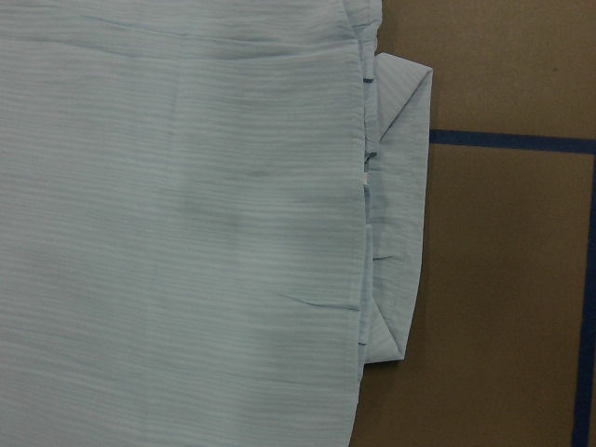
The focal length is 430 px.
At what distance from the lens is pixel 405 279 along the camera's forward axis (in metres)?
0.292

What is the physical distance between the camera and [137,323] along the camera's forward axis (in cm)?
32.2

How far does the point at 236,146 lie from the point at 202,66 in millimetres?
69

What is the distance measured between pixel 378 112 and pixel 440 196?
73 millimetres

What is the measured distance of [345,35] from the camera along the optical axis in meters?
0.316

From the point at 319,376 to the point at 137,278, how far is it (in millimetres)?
153

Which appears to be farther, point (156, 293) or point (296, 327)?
point (156, 293)

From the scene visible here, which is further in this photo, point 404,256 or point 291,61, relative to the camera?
point 291,61

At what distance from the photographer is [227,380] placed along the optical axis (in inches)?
12.04

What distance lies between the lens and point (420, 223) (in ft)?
0.969

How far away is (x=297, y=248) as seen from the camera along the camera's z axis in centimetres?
30.6

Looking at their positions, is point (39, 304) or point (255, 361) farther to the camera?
point (39, 304)

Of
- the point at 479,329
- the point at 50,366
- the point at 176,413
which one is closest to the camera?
the point at 479,329

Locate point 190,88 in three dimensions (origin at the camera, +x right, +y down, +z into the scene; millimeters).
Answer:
(-83, -103, 330)

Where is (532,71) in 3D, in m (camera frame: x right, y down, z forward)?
(0.159, -0.103, 0.293)

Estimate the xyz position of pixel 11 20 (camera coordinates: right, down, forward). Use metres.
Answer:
(-0.248, -0.174, 0.369)

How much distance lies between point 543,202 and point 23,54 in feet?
1.385

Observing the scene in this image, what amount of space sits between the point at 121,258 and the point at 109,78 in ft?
0.472

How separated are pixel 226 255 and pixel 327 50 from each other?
168 mm

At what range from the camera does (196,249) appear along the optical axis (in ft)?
1.047

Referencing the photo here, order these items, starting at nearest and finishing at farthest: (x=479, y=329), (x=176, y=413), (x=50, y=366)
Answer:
1. (x=479, y=329)
2. (x=176, y=413)
3. (x=50, y=366)

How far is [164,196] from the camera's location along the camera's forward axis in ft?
1.075

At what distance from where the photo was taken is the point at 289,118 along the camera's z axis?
12.46 inches
